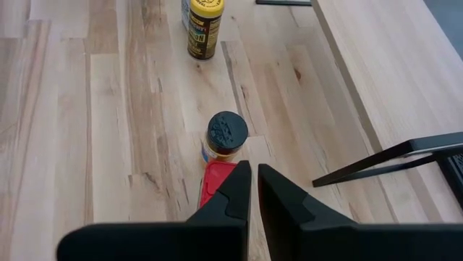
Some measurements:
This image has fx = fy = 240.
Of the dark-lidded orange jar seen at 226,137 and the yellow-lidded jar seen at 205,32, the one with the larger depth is the yellow-lidded jar.
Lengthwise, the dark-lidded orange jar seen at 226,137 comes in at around 2 inches.
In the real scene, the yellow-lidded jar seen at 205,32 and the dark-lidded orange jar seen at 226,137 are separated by 8 inches, point to point.
